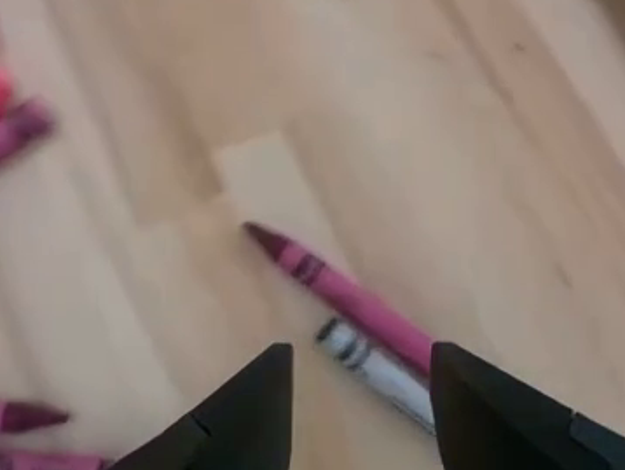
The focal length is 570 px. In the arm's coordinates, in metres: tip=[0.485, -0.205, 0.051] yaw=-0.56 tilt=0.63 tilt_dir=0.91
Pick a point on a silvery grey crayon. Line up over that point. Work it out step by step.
Silvery grey crayon: at (369, 367)
Going straight down, the gripper lands at: (342, 379)
Offset right in the image ≈ 0.008 m
Offset up in the image ≈ 0.003 m
Image right, in the arm's axes = (cos(yaw), sin(yaw)) = (cos(-0.56), sin(-0.56)) = (0.847, -0.531)
Image up, in the arm's axes = (-sin(yaw), cos(yaw)) = (0.531, 0.847)
Move = offset right × image right + offset up × image up = 0.008 × (0.847, -0.531) + 0.003 × (0.531, 0.847) = (0.008, -0.002) m
New position = tip + move = (0.485, -0.205) + (0.008, -0.002) = (0.493, -0.207) m
Length of the move = √(0.008² + (-0.002)²) = 0.008 m
Lined up to begin with (within 0.02 m)? 0.008 < 0.02, so yes
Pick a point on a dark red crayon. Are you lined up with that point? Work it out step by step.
Dark red crayon: at (336, 294)
Going straight down, the gripper lands at: (342, 379)
Offset right in the image ≈ -0.003 m
Offset up in the image ≈ 0.022 m
Image right, in the arm's axes = (cos(yaw), sin(yaw)) = (cos(-0.56), sin(-0.56)) = (0.847, -0.531)
Image up, in the arm's axes = (-sin(yaw), cos(yaw)) = (0.531, 0.847)
Move = offset right × image right + offset up × image up = -0.003 × (0.847, -0.531) + 0.022 × (0.531, 0.847) = (0.009, 0.020) m
New position = tip + move = (0.485, -0.205) + (0.009, 0.020) = (0.494, -0.185) m
Length of the move = √(0.009² + 0.020²) = 0.022 m
Lined up (within 0.02 m)? 0.022 ≥ 0.02, so no
